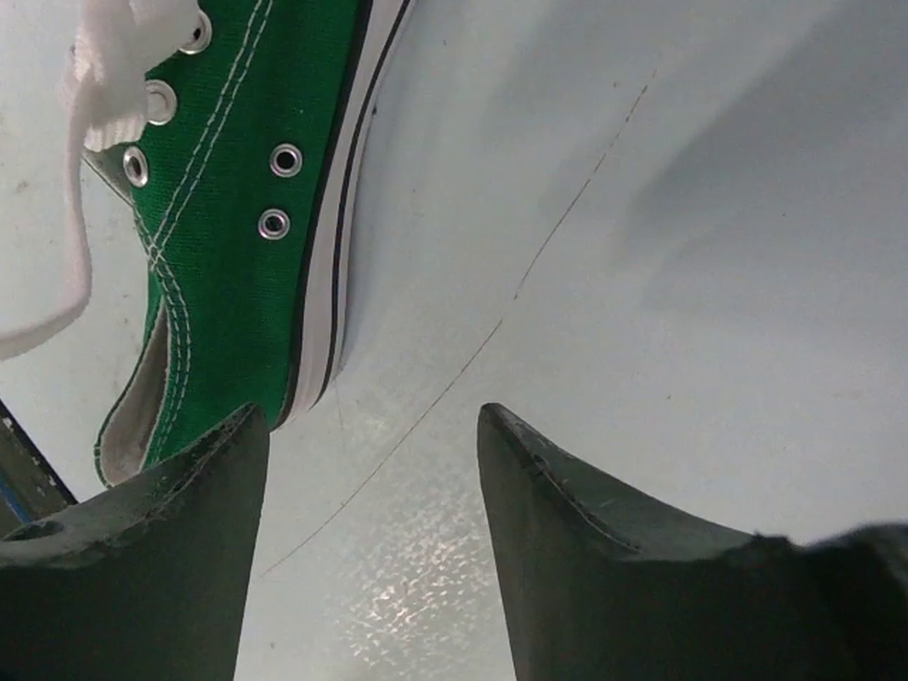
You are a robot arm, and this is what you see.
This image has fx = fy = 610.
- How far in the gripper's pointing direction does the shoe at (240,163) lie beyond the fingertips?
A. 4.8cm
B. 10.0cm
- A
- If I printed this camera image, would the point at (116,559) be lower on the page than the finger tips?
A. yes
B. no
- A
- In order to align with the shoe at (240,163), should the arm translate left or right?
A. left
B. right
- A
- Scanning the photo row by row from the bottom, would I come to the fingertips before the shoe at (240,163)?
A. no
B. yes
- B
